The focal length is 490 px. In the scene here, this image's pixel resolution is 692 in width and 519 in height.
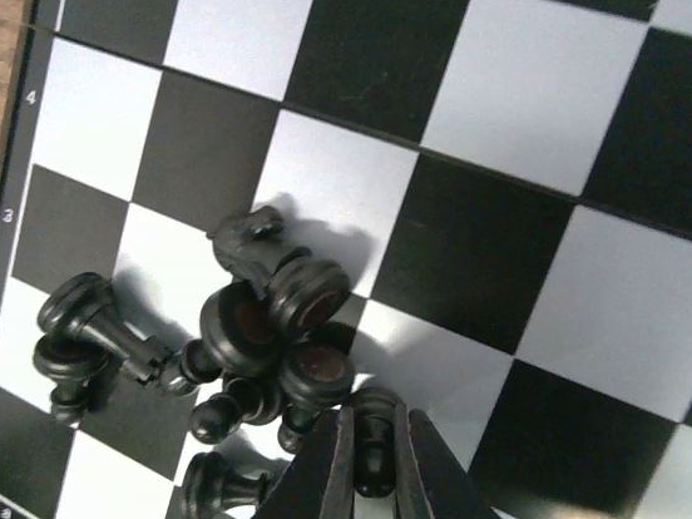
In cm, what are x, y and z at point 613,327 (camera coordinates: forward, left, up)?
(8.9, -5.0, -1.3)

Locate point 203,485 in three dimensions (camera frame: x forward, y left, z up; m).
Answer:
(0.106, 0.031, -0.049)

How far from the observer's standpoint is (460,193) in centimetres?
9.6

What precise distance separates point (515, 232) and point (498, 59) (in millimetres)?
33

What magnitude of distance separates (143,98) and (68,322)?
0.06 meters

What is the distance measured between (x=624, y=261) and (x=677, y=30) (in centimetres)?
4.1

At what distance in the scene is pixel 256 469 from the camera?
116 mm

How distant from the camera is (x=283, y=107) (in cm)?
10.5

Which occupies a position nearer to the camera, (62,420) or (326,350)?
(326,350)

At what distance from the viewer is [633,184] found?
0.09 m

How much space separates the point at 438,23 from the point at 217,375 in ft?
0.28

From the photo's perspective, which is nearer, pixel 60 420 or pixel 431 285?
pixel 431 285

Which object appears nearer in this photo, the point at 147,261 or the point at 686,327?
the point at 686,327

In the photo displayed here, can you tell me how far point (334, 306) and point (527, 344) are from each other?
39mm

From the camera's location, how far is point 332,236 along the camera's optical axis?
10.5 centimetres

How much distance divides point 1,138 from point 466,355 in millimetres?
131

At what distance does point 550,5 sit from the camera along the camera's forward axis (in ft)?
0.29

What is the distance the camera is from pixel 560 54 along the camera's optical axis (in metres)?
0.09

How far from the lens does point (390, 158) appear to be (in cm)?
9.9

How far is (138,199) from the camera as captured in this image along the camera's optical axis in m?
0.12

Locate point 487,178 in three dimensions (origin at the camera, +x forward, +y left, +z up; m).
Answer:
(0.094, -0.027, 0.016)
